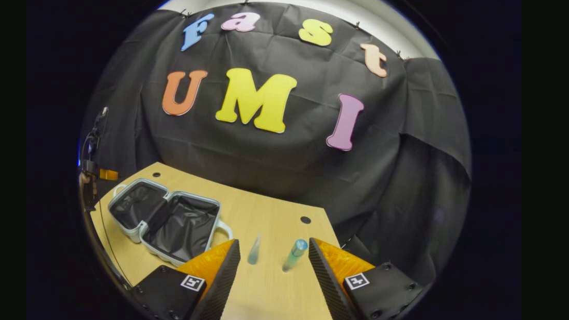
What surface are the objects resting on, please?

A light wooden table.

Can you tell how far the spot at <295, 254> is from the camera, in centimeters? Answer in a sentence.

The spot at <295, 254> sits about 36.5 centimeters away.

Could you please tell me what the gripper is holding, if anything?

The gripper doesn't appear to be holding anything; its jaws are open.

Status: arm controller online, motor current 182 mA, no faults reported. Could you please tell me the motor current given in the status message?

182 mA.

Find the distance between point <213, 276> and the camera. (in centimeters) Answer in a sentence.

Point <213, 276> sits about 7.1 centimeters away.

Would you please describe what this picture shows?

A fisheye view shows an open gripper over a light wooden table with an open pale case and two small upright bluish items, in front of a black curtain with colourful letters.

